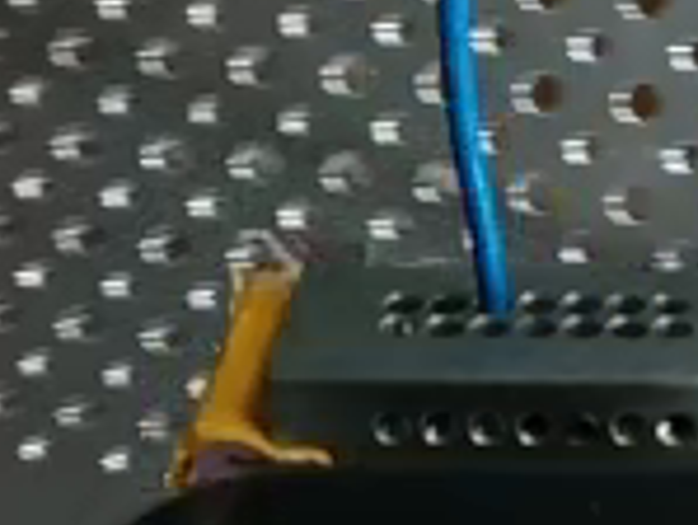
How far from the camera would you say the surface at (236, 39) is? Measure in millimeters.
296
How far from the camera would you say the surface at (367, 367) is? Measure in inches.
4.5
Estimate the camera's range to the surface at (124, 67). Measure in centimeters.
30.5
